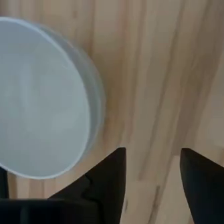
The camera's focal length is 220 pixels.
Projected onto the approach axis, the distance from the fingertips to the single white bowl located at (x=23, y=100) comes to 0.144 m.
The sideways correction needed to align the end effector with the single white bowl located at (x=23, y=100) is 0.142 m left.
